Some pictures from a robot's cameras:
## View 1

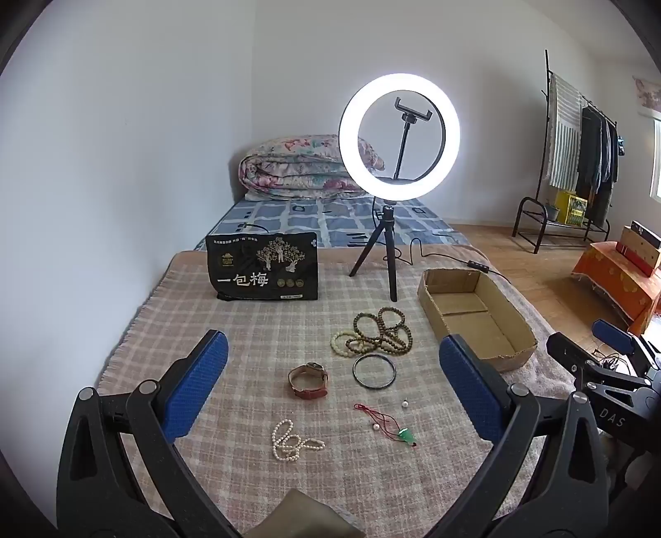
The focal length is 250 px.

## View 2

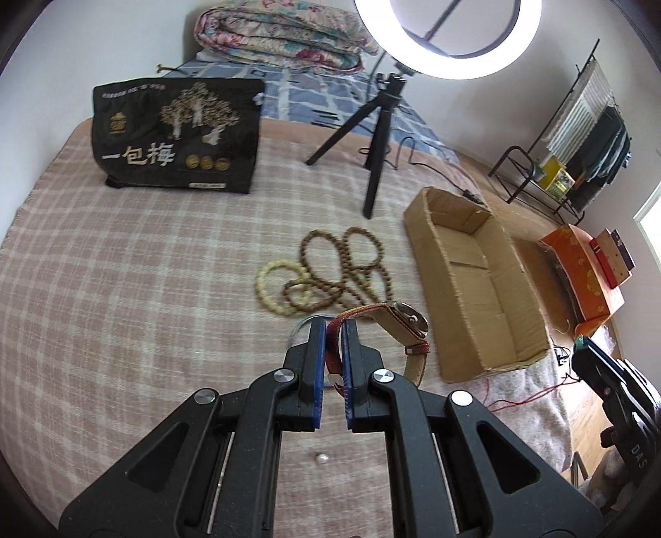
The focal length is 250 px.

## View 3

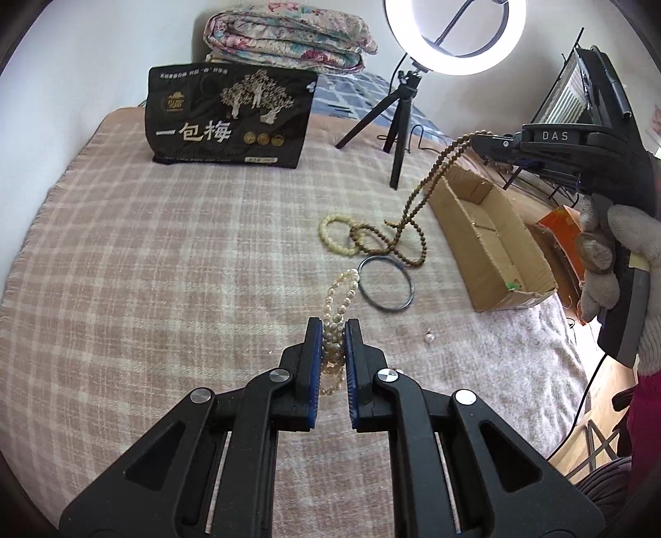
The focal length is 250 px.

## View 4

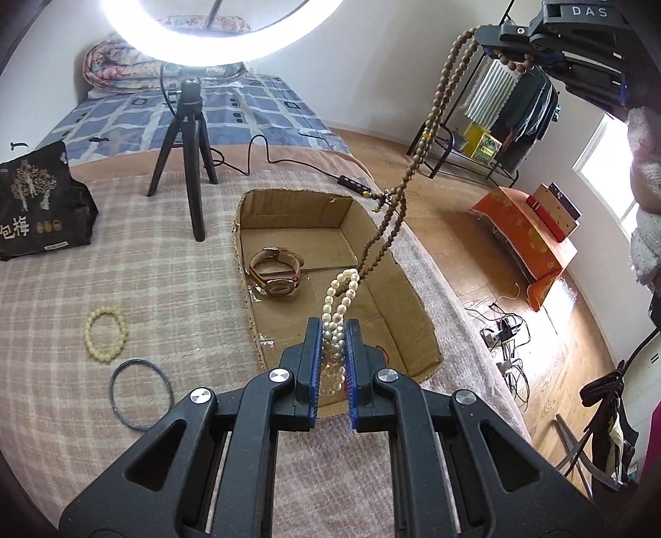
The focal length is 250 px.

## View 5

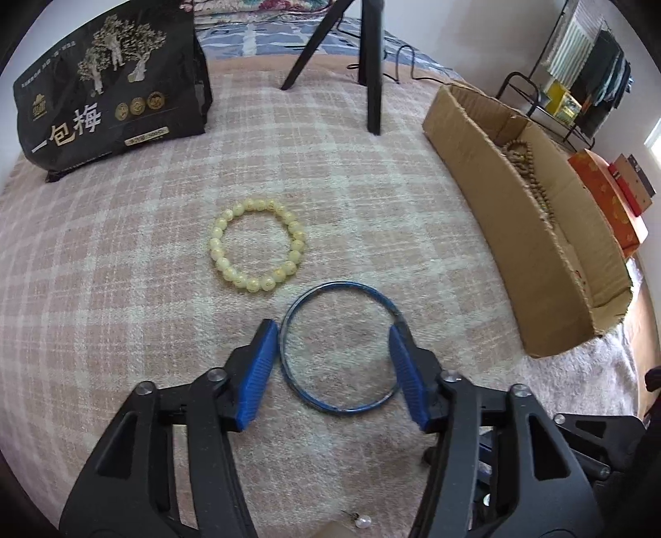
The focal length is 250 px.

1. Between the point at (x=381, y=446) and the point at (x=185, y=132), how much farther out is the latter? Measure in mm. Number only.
83
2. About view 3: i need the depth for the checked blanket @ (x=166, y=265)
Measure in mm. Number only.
215
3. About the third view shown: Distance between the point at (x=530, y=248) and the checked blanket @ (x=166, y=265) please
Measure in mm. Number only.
534
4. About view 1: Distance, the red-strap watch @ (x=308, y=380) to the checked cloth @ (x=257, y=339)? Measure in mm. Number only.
129
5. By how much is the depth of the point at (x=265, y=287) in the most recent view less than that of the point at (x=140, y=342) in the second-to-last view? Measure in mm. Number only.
62
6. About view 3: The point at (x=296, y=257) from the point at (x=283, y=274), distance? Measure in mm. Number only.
28
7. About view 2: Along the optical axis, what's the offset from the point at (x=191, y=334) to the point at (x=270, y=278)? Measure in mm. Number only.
59
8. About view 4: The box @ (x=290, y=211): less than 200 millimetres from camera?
no
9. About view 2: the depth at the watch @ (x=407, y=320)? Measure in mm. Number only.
130
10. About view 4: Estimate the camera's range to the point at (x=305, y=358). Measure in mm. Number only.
88
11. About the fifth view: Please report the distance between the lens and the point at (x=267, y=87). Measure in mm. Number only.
249
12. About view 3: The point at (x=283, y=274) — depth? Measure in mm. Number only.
252
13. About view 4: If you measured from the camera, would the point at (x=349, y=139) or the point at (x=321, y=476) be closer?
point at (x=321, y=476)
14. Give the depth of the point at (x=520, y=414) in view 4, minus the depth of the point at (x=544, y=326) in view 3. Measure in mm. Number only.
-55
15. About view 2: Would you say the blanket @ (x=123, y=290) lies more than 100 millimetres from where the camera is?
yes
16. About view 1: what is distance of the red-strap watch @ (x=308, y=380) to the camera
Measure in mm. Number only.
365
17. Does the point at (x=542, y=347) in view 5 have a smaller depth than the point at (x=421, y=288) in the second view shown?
yes
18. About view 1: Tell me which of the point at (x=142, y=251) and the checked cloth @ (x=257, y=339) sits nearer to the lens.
checked cloth @ (x=257, y=339)
